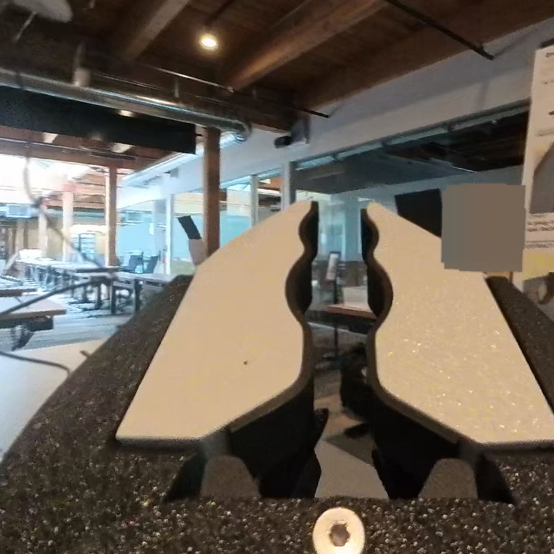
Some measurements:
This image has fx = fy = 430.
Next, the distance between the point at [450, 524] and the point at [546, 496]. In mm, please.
15 mm
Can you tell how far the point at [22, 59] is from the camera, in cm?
444.6 cm
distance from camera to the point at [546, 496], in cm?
5.3 cm
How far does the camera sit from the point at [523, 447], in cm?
5.9 cm
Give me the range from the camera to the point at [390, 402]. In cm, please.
6.8 cm
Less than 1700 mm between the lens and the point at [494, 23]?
no
